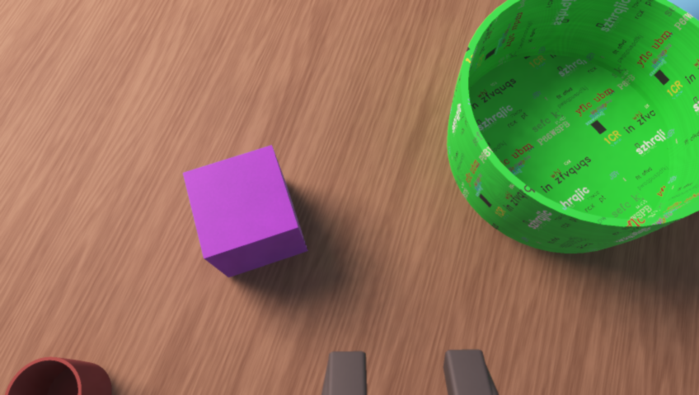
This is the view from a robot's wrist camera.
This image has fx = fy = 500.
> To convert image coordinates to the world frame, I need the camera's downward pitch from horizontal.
roughly 70 deg
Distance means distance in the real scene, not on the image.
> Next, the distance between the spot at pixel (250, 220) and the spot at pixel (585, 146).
roughly 0.17 meters
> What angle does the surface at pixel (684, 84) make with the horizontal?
roughly 88 deg
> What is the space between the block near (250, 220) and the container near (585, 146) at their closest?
roughly 0.08 meters
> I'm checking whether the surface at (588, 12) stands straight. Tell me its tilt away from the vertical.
roughly 2 deg
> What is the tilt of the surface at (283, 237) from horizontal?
roughly 90 deg
